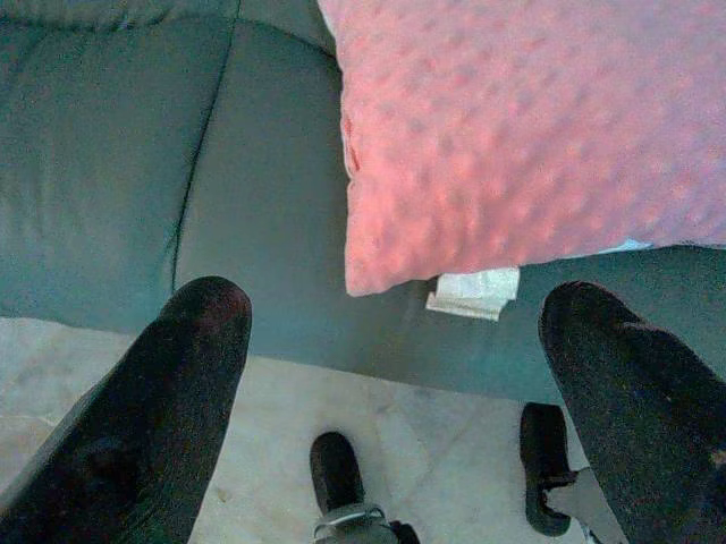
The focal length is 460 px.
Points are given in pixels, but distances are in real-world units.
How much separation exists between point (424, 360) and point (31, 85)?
31.7 centimetres

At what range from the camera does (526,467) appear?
683mm

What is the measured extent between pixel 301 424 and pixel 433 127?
0.539 m

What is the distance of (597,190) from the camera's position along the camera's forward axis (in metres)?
0.228

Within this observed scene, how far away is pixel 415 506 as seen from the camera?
0.666 metres

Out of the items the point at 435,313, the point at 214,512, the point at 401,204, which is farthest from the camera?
the point at 214,512

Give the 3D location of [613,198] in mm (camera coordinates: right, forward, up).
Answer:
(123, 228, 37)

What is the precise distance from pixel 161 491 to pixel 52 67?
1.149 feet

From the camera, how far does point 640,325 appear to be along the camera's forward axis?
0.078m

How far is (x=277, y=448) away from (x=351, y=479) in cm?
11.4

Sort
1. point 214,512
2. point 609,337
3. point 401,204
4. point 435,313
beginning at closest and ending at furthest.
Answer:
1. point 609,337
2. point 401,204
3. point 435,313
4. point 214,512

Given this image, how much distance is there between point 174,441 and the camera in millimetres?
63

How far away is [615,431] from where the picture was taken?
7.4cm

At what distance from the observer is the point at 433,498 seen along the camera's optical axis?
67.1 cm

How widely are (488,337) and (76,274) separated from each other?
26.6 cm

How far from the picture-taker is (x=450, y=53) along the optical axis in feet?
0.803

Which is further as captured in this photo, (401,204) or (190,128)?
(190,128)

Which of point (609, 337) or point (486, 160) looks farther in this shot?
point (486, 160)

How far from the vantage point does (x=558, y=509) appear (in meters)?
0.629

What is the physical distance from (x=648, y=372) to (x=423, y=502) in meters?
0.681

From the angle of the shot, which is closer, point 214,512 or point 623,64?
point 623,64

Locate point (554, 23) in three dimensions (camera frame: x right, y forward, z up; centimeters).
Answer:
(10.1, 24.6, 13.6)

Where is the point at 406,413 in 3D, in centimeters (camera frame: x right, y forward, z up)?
(5.9, 69.8, -21.3)
